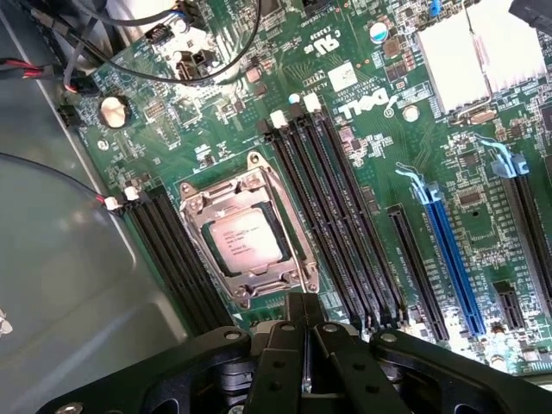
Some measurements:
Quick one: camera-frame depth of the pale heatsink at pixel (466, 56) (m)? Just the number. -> 0.159
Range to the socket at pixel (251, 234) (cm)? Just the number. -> 22.4
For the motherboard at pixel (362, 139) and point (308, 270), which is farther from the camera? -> point (308, 270)
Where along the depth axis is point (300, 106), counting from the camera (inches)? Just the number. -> 7.2
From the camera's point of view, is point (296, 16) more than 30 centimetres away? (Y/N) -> N
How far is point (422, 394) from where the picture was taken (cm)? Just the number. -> 9.1
